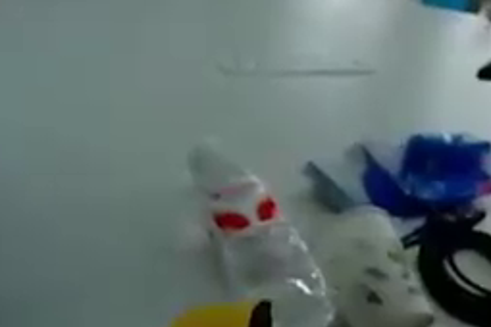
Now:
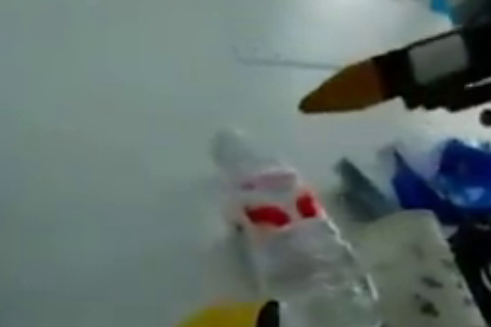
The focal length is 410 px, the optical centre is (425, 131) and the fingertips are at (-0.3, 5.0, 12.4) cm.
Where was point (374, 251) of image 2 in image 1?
[327, 247]
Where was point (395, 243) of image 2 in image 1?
[345, 239]
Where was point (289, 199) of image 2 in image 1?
[250, 205]
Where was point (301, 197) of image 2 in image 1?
[262, 203]
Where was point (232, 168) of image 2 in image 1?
[205, 178]
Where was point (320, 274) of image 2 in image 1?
[280, 270]
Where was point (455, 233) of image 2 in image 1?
[422, 225]
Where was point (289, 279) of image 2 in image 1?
[254, 277]
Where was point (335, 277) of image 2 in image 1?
[293, 273]
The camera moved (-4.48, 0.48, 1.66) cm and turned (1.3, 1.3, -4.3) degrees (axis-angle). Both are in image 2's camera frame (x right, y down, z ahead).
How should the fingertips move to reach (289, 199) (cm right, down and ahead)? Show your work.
In image 1: (250, 205)
Lens distortion: too large to triangulate
Depth by eye ≈ 22.9 cm
Right of the camera ≈ -8.0 cm
Down from the camera ≈ 4.0 cm
From the fingertips = (right, down, depth) − fingertips = (-8.0, 4.0, 22.9) − (-0.3, 5.0, 12.4) = (-7.7, -1.0, 10.5) cm
Is that point where the fingertips would close? no
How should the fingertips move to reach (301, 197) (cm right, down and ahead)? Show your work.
In image 1: (262, 203)
Lens distortion: too large to triangulate
Depth by eye ≈ 23.4 cm
Right of the camera ≈ -7.4 cm
Down from the camera ≈ 4.0 cm
From the fingertips = (right, down, depth) − fingertips = (-7.4, 4.0, 23.4) − (-0.3, 5.0, 12.4) = (-7.1, -1.0, 11.0) cm
Is that point where the fingertips would close? no
